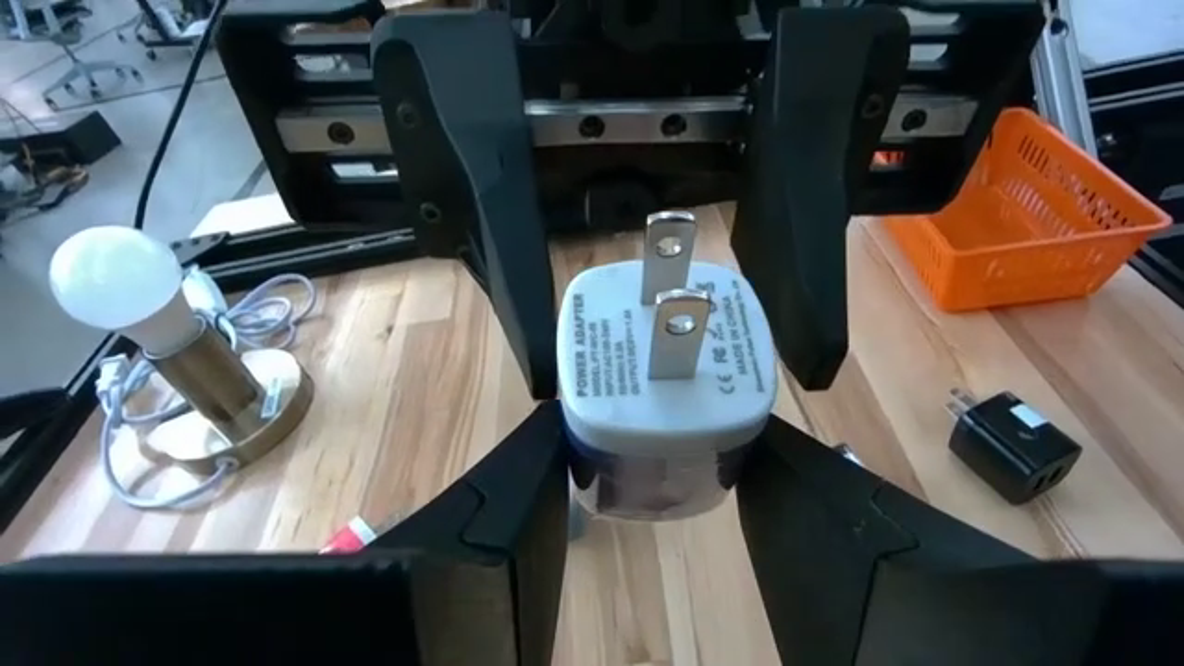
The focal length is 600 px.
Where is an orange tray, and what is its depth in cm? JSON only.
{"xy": [1027, 195], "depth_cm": 40.8}
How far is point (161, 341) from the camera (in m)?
0.349
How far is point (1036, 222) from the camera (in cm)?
40.1
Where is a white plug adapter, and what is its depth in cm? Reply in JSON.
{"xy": [661, 361], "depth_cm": 7.5}
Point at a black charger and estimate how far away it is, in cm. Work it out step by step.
Location: (1012, 444)
Edge pixels: (979, 474), (1031, 409)
Apparent size = √((1031 − 979)² + (474 − 409)²) = 83 px
Real size ≈ 3.7 cm
Distance = focal length × real size ÷ apparent size = 600 × 3.7 ÷ 83 = 26.7 cm
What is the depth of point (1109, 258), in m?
0.331
